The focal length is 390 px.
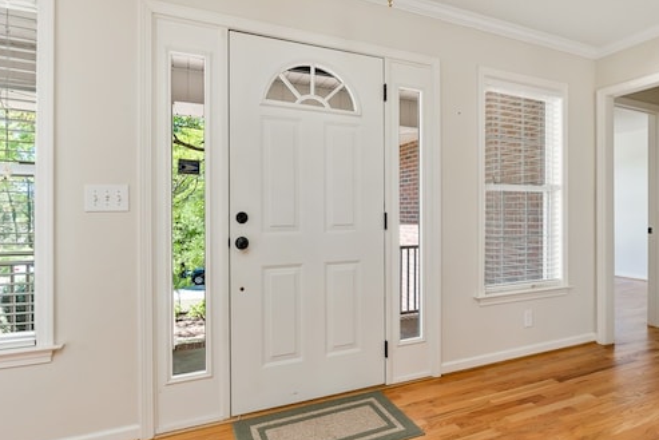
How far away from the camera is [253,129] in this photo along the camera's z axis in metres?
2.26

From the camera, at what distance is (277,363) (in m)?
2.33

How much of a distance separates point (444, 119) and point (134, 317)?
2.26m

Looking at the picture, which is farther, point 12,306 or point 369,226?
point 369,226

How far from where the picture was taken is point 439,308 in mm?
2683

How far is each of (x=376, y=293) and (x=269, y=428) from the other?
98 centimetres

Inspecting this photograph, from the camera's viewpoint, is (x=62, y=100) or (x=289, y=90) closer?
(x=62, y=100)

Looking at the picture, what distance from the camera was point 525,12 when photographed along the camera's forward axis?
2695 mm

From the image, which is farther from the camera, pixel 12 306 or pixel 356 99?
pixel 356 99

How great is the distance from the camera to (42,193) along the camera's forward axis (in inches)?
76.5

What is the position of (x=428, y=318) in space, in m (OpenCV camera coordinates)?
(0.70, 0.69, 2.67)

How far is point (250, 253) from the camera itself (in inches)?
89.6

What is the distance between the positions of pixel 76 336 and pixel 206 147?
1108 millimetres

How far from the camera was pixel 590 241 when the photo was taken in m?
3.23

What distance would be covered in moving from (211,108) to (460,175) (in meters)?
1.71

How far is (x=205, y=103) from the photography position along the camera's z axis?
219cm

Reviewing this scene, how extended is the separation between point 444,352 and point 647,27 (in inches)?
115

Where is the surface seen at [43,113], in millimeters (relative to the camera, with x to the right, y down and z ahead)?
(-1303, -492, 1933)

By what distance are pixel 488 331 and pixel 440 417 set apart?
983 millimetres

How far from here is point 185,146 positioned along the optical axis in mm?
2188

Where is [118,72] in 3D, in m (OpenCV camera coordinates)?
(-1.03, -0.73, 2.04)
